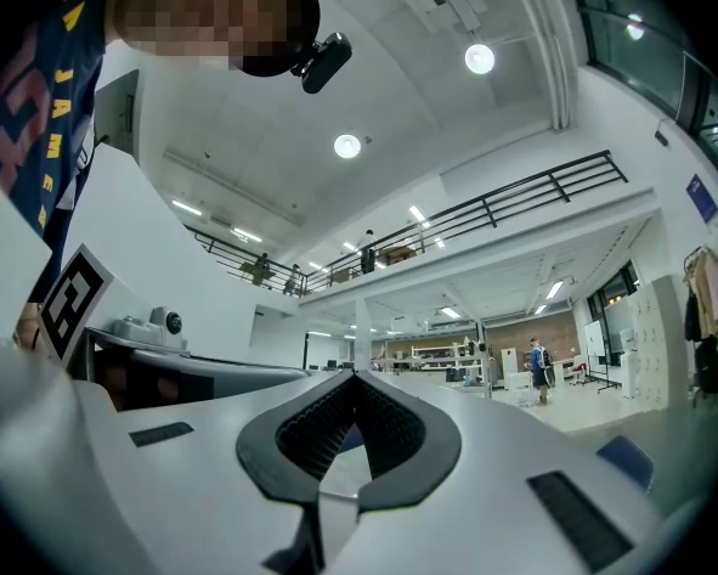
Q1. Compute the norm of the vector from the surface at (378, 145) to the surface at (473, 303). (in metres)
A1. 4.58 metres.

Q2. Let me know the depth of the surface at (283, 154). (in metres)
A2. 3.78 metres.

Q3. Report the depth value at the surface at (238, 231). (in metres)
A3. 5.52 metres.

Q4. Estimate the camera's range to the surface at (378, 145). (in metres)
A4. 3.67 metres.

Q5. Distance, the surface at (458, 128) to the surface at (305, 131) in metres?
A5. 3.45 metres.

